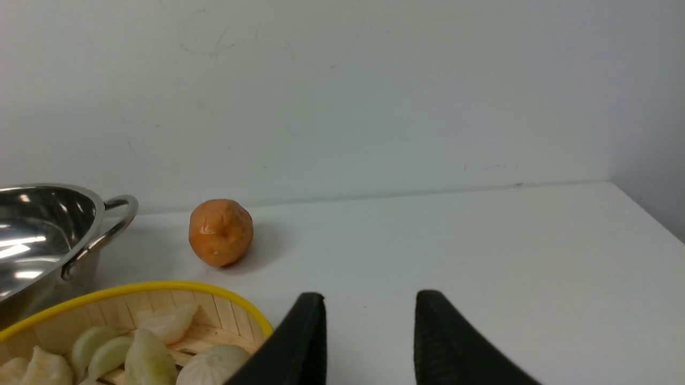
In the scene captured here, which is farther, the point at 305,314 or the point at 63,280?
the point at 63,280

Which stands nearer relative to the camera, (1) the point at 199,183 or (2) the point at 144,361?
(2) the point at 144,361

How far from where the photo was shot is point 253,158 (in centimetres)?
56.5

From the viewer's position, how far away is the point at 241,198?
23.20 inches

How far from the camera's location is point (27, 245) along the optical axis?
1.658ft

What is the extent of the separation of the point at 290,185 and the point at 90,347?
0.295 meters

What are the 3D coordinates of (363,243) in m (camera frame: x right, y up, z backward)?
(0.021, -0.044, -0.482)

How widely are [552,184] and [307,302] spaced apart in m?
0.540

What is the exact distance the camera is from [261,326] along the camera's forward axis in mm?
316

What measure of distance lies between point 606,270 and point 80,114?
21.73 inches

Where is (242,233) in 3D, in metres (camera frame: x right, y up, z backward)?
(-0.091, -0.032, -0.443)

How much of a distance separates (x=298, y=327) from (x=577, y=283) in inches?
15.00

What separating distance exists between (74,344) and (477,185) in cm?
44.1

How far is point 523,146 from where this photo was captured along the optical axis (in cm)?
55.8

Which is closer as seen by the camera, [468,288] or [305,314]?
[305,314]

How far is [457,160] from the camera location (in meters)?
0.567

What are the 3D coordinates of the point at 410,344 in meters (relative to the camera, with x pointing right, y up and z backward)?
(0.051, -0.108, -0.358)

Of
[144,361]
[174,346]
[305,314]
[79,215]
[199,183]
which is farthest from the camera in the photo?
[199,183]

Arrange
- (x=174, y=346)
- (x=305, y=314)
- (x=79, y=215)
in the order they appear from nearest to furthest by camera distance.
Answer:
1. (x=305, y=314)
2. (x=174, y=346)
3. (x=79, y=215)

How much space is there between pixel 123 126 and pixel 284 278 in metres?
0.267

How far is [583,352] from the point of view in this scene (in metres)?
0.343

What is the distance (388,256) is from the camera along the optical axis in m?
0.458

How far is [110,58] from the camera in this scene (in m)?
0.508
